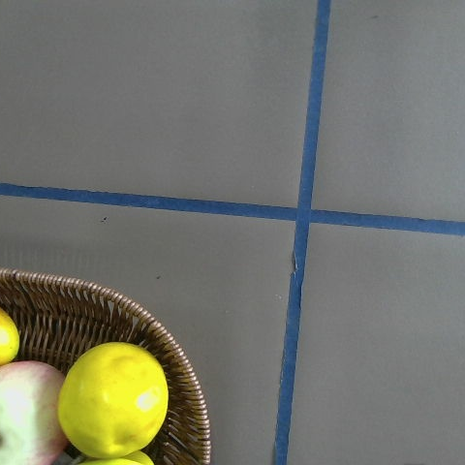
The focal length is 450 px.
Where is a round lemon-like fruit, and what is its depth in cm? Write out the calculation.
Pixel: (113, 396)
Opposite edges: (59, 400), (167, 400)
Size in pixels = 167 − 59 = 108 px
Real size ≈ 6.9 cm
Depth = focal length × real size ÷ size in pixels = 450 × 6.9 ÷ 108 = 28.8 cm
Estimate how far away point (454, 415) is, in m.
0.334
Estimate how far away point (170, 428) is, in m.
0.341
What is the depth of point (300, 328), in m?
0.346
